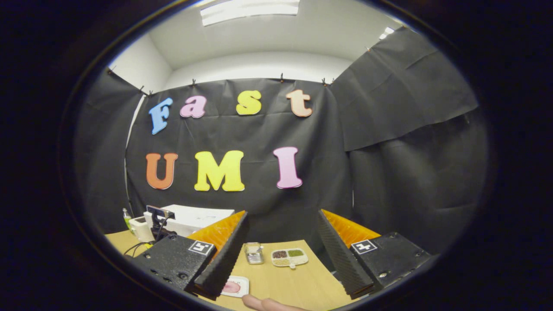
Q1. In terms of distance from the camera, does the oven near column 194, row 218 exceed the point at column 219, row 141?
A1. No.

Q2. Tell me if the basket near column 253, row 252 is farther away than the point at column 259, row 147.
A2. No.

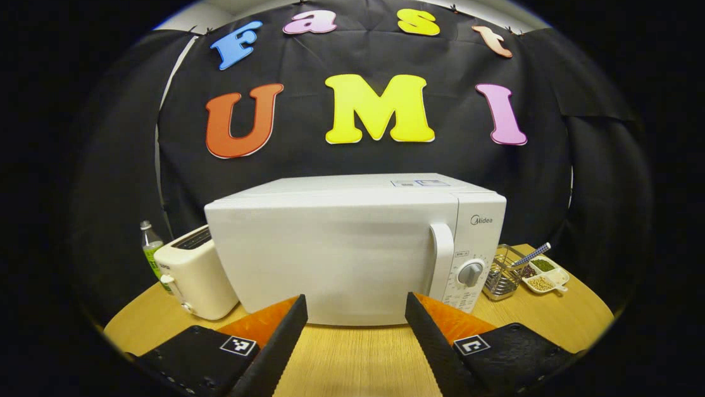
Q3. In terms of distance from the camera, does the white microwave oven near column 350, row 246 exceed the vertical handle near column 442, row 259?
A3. Yes.

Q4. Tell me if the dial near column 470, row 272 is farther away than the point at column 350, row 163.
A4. No.

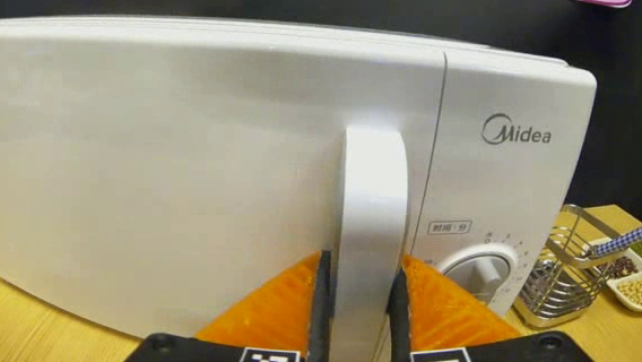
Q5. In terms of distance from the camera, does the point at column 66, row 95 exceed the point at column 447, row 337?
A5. Yes.

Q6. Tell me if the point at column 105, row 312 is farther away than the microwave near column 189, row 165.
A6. Yes.

